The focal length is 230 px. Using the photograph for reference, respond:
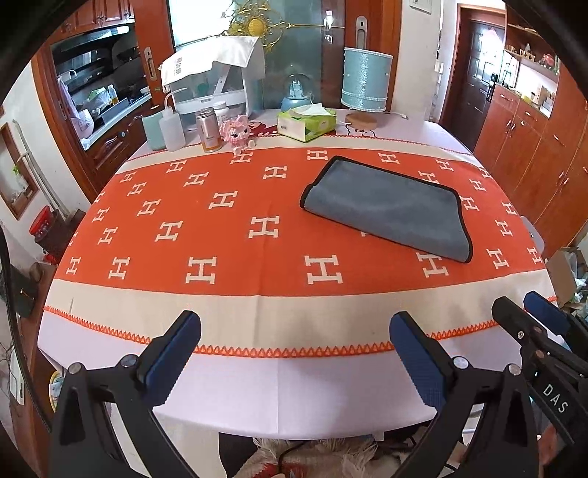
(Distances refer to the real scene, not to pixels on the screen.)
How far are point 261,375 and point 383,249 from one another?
0.797ft

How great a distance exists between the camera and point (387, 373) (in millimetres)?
218

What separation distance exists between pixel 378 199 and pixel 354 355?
26.1 centimetres

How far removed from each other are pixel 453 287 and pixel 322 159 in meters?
0.367

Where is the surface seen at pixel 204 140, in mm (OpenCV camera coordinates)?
(-221, -274, 490)

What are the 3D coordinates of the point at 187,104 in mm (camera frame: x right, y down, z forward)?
(-327, -452, 543)

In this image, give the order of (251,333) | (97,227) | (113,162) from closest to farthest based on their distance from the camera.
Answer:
(251,333) < (97,227) < (113,162)

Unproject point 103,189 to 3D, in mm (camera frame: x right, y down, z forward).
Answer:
(-559, -176, 477)

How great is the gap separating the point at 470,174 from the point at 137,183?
0.894 m

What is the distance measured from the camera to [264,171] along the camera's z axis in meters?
0.447

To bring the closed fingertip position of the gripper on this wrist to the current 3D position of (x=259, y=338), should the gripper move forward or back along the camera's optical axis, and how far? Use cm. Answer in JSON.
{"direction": "forward", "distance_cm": 12.1}

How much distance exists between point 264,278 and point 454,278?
0.950ft

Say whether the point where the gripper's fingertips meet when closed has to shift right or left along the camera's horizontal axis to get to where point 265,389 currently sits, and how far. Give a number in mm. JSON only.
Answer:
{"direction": "left", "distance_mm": 29}

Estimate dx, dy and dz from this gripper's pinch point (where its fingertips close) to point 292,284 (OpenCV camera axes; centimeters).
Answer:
(0.0, 1.1, 16.3)

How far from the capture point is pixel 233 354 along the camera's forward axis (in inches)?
9.44

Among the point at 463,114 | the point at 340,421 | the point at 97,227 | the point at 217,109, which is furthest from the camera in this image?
the point at 463,114

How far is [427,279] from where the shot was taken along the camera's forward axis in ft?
0.941

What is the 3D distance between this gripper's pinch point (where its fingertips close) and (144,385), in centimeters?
9.1

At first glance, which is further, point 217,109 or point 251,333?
point 217,109

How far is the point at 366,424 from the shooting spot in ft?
0.602

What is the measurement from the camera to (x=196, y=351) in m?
0.240

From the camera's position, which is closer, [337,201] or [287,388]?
[287,388]

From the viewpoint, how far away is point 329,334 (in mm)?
252

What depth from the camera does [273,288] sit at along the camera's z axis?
291 mm

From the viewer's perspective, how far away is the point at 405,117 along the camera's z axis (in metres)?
0.669

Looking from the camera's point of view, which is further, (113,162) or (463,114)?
(463,114)

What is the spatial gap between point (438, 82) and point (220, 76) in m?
3.030
